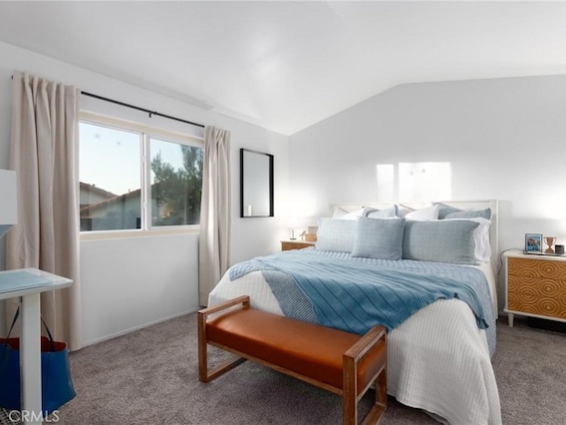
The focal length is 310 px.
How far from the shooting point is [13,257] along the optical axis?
7.09 ft

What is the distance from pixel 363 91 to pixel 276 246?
2.46 metres

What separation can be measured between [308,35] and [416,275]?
7.05ft

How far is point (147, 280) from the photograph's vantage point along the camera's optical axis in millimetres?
3077

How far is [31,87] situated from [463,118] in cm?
401

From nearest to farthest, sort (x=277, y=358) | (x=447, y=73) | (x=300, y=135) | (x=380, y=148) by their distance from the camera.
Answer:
(x=277, y=358), (x=447, y=73), (x=380, y=148), (x=300, y=135)

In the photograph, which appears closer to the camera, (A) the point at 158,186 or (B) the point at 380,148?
(A) the point at 158,186

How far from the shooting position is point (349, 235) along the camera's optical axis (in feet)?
10.3

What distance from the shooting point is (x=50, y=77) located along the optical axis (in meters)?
2.43

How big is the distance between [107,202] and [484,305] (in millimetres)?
3187

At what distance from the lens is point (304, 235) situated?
4443mm

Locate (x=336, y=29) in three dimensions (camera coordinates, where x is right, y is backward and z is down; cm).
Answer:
(46, -258, -156)

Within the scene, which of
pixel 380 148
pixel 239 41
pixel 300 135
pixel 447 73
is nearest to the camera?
pixel 239 41

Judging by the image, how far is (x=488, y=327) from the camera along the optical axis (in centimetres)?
195

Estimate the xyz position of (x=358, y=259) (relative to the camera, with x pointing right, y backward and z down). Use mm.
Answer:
(687, -2752, 429)

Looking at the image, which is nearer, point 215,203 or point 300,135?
point 215,203

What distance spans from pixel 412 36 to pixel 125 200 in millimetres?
3022

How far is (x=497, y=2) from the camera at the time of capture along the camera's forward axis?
206 centimetres

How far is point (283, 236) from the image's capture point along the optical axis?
478 cm

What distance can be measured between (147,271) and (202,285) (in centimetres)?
64

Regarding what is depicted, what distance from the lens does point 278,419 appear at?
1.64 metres

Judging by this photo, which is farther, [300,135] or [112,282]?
[300,135]

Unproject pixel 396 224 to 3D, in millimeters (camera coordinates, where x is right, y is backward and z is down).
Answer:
(1051, -2792, 115)
